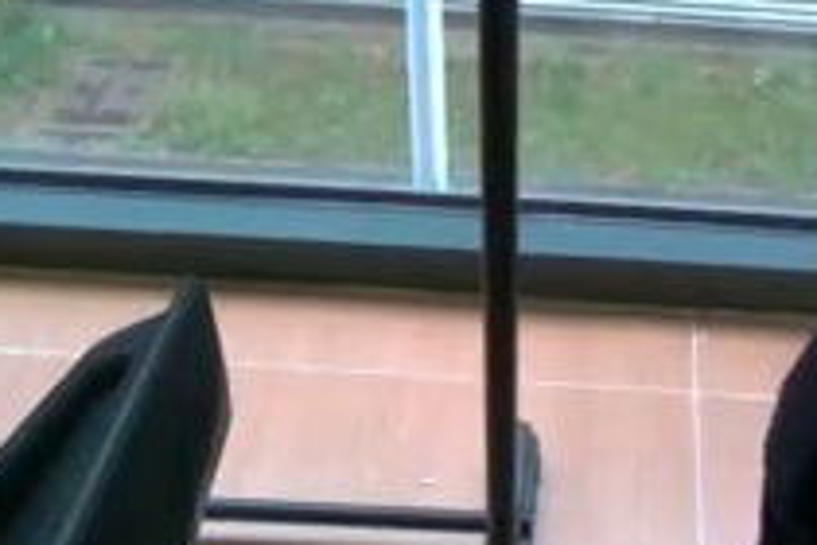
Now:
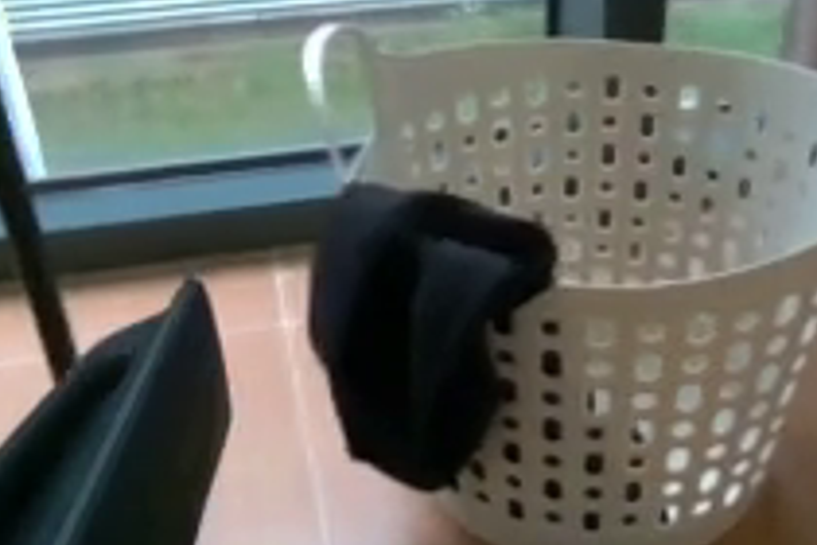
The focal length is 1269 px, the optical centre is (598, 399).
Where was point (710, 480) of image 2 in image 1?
out of view
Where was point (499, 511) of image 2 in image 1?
out of view
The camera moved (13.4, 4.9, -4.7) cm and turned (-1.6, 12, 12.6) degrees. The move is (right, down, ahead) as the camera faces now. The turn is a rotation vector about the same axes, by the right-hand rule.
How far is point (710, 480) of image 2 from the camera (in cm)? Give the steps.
Same point in image 1: out of view, so can't triangulate
Depth ≈ 95.3 cm
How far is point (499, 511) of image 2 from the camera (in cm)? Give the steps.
Same point in image 1: out of view, so can't triangulate
Depth ≈ 95.2 cm
